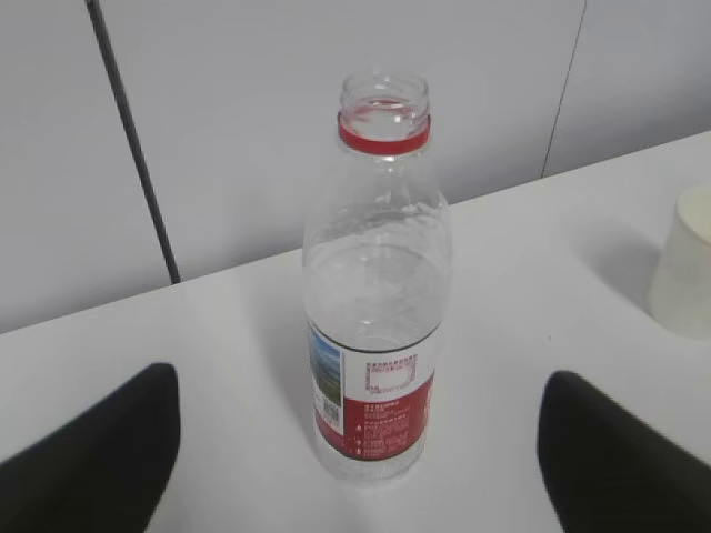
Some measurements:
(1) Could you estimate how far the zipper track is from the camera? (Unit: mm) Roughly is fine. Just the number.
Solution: no zipper track in view
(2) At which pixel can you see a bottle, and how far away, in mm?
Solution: (378, 322), 215 mm
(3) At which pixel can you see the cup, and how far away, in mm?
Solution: (683, 272), 357 mm
